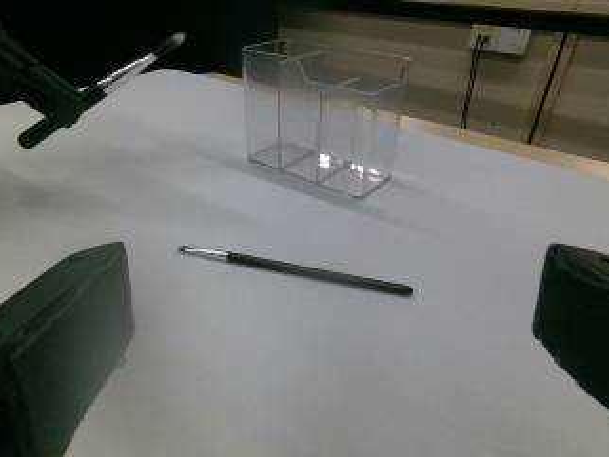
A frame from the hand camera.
Prompt: Determine whether the organizer is narrower than 100 millimetres.
A: Yes
B: No
Response: B: No

Prompt: Range to the organizer?
A: 1389 millimetres
B: 2967 millimetres
C: 305 millimetres
D: 650 millimetres
Response: C: 305 millimetres

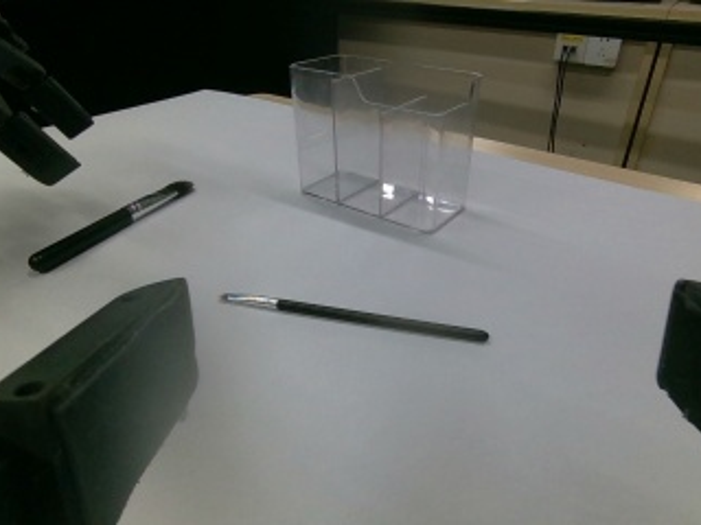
Prompt: Range to the organizer?
A: 308 millimetres
B: 160 millimetres
C: 594 millimetres
D: 83 millimetres
Response: A: 308 millimetres

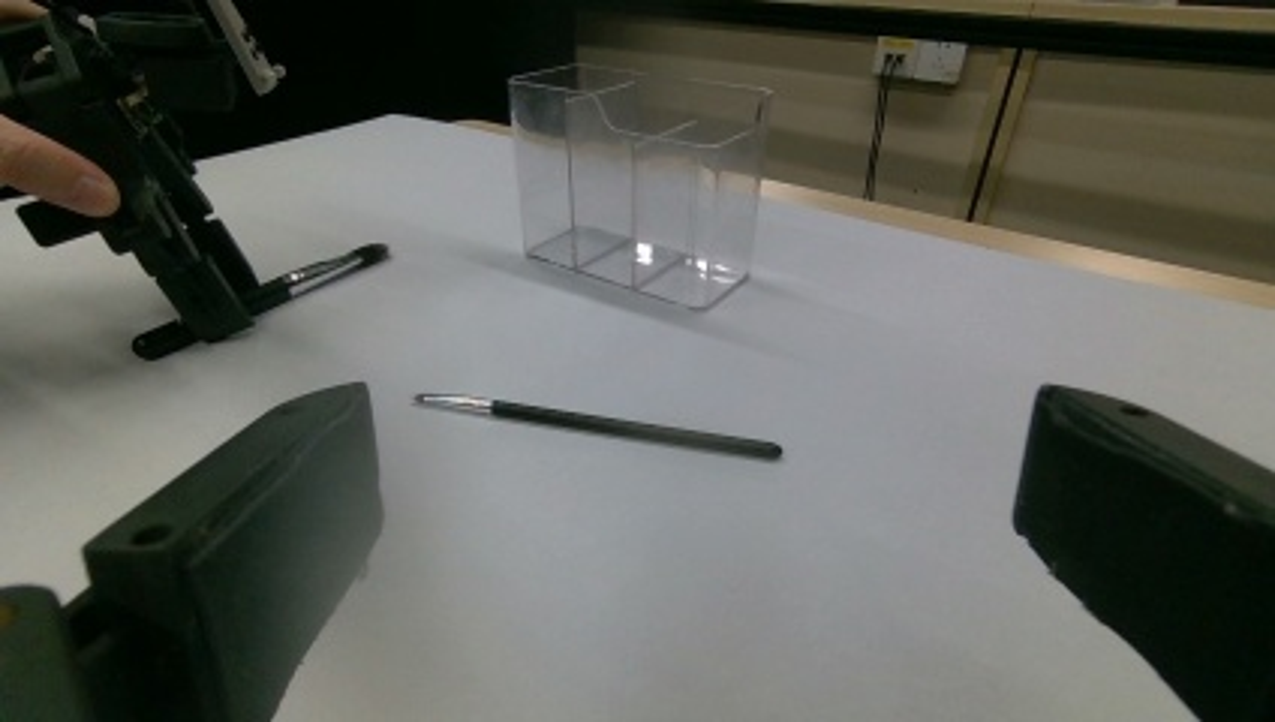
Prompt: Range to the organizer?
A: 1952 millimetres
B: 568 millimetres
C: 1053 millimetres
D: 307 millimetres
Response: D: 307 millimetres

